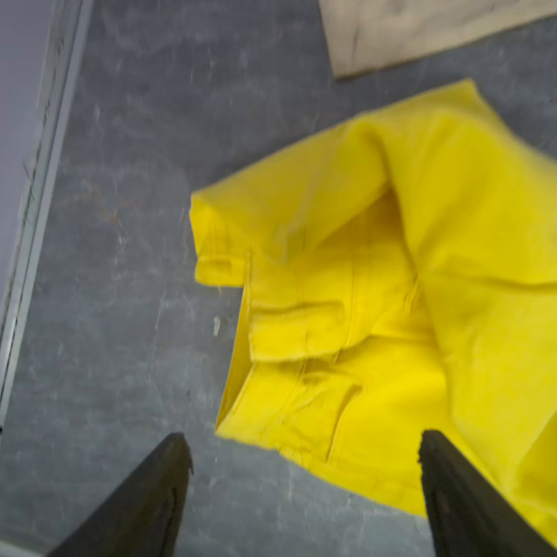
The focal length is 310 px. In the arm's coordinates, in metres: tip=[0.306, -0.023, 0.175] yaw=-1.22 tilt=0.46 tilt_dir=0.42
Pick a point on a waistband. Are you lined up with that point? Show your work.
Waistband: at (280, 327)
Spot straight below the gripper: (299, 364)
Error right in the image ≈ -0.010 m
Error up in the image ≈ 0.021 m
Image right, in the arm's axes = (cos(yaw), sin(yaw)) = (cos(-1.22), sin(-1.22)) = (0.344, -0.939)
Image up, in the arm's axes = (-sin(yaw), cos(yaw)) = (0.939, 0.344)
Move = error right × image right + error up × image up = -0.010 × (0.344, -0.939) + 0.021 × (0.939, 0.344) = (0.016, 0.017) m
New position = tip + move = (0.306, -0.023) + (0.016, 0.017) = (0.322, -0.006) m
Length of the move = √(0.016² + 0.017²) = 0.023 m
Lined up (within 0.02 m)? 0.023 ≥ 0.02, so no
